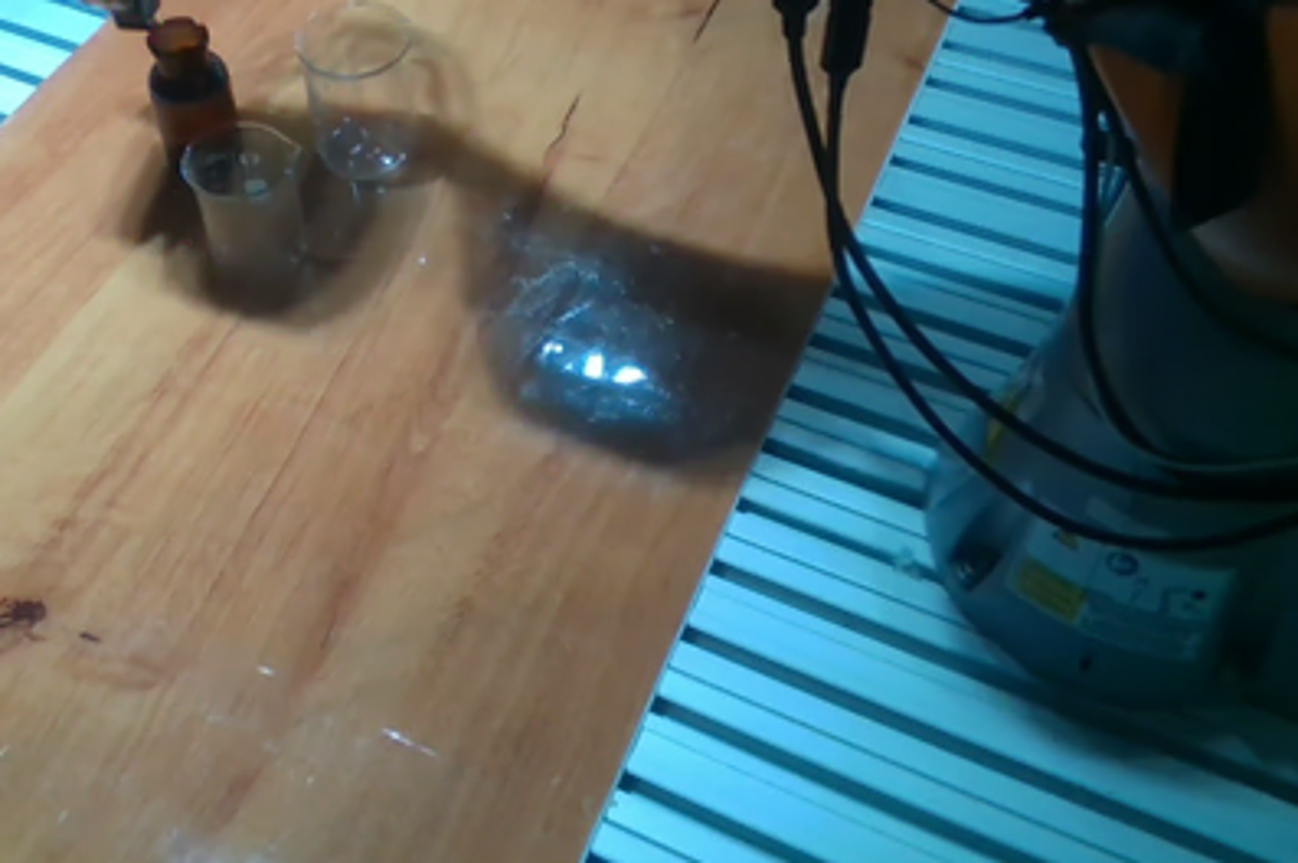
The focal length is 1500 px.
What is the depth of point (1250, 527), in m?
0.647
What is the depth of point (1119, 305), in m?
0.670
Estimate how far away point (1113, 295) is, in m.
0.674
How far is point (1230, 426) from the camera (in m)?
0.637
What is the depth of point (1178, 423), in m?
0.645
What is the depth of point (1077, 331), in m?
0.686
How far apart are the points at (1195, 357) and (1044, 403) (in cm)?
7.5
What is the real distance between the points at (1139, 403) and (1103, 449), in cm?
2.8
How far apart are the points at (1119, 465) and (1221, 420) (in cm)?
4.7
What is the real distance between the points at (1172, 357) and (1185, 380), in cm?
1.1
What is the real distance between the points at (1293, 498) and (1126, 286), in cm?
11.1
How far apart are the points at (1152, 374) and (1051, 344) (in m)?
0.056
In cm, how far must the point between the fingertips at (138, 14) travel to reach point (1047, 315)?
58.2
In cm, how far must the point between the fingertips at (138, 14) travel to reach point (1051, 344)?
58.9
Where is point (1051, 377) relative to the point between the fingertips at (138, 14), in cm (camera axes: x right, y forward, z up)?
48.4, -27.1, -21.7
